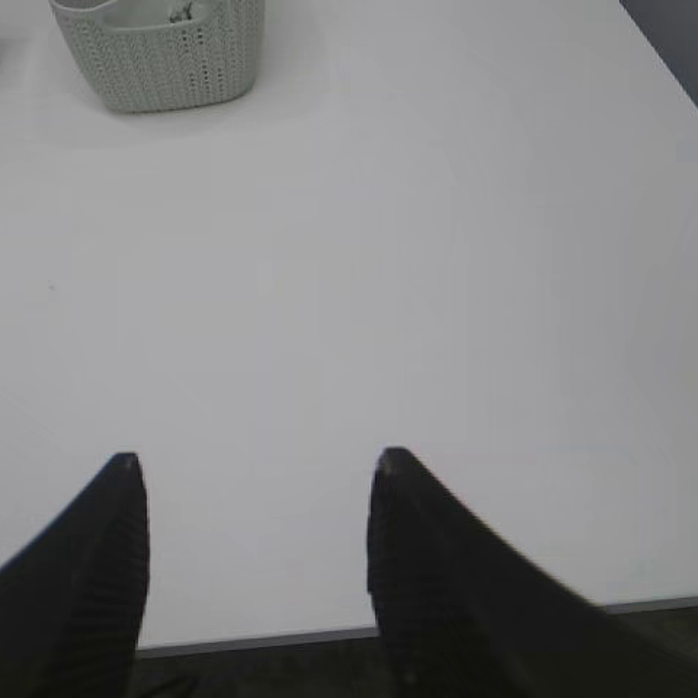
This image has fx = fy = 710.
- Hand cam up/down from the tool axis for the basket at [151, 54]: up
- TCP to the basket along tool axis (centimeters): 43.3
- the basket lateral offset from the fingertips (centimeters; use signs: + is left): 6.2
